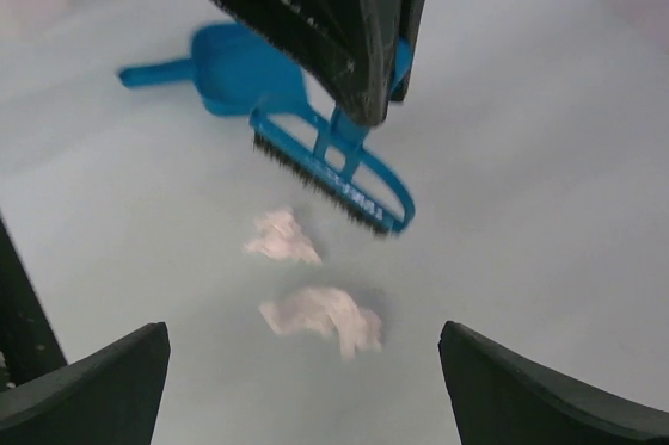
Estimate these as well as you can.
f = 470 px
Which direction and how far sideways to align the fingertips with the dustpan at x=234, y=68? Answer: Probably 7.0cm left.
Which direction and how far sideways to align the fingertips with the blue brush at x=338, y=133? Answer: Probably 1.8cm right.
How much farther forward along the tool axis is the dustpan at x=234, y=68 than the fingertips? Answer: Around 39.6cm to go.
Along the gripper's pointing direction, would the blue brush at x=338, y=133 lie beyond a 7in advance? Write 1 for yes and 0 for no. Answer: 0
